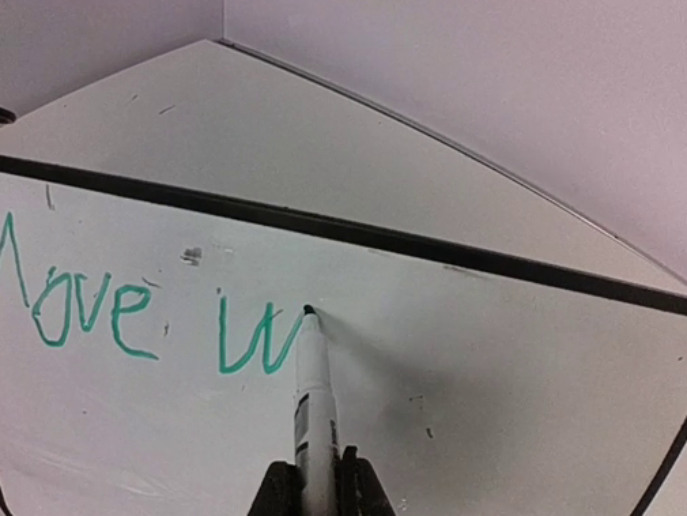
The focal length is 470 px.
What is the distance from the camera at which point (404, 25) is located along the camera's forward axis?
0.542 meters

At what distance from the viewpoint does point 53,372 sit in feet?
0.504

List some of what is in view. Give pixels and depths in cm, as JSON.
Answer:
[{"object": "white marker", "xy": [312, 394], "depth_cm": 10.4}]

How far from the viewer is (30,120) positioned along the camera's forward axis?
499 millimetres

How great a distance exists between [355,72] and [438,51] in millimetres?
142

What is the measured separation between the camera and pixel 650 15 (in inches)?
13.82

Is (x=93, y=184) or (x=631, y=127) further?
(x=631, y=127)

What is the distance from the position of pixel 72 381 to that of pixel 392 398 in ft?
0.387

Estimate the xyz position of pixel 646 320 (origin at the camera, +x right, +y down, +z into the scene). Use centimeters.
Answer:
(9.3, 2.0, 12.3)

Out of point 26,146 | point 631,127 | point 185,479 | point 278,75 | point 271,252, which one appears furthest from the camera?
point 278,75

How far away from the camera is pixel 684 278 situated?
17.65 inches

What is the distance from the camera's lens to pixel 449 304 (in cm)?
12.9

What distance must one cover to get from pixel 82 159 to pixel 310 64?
376 millimetres

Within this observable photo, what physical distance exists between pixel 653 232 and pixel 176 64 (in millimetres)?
684

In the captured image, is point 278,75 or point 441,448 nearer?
point 441,448

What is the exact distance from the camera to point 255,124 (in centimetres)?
53.2

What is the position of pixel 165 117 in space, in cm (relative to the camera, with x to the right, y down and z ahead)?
(-21.5, -17.0, 52.3)

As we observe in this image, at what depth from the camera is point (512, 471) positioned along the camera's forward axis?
0.141m
